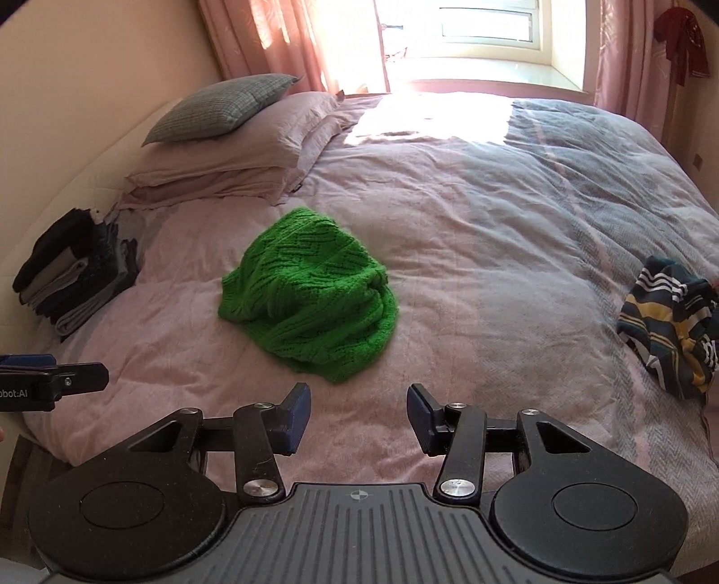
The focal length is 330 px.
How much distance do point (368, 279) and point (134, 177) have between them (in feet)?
3.434

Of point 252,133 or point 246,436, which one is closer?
point 246,436

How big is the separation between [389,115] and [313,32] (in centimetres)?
100.4

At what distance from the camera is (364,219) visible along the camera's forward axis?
0.670 metres

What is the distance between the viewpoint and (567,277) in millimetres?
474

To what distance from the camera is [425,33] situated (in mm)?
1810

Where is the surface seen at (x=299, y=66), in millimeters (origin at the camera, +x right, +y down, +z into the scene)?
(-355, -1429, 1534)

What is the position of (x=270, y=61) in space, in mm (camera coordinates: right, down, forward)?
(-533, -1497, 1528)

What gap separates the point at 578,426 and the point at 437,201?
0.512 meters

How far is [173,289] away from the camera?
0.648 m

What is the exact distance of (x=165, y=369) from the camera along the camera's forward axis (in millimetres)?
510

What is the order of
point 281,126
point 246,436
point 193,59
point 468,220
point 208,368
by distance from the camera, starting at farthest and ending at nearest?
point 193,59 > point 281,126 > point 468,220 > point 208,368 > point 246,436

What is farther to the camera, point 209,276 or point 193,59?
point 193,59

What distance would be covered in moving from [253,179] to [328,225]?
499 mm

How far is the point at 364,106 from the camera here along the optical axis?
109.8 cm

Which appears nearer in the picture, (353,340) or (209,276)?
(353,340)

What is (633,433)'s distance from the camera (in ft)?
1.006

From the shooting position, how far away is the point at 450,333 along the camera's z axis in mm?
460

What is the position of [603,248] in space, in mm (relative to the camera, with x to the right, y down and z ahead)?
(452, -119, 492)

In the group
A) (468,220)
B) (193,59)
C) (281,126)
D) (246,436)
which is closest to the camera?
(246,436)

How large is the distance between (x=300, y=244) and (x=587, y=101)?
197.0cm

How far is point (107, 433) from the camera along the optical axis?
1.457ft

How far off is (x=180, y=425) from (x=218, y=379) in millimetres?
447
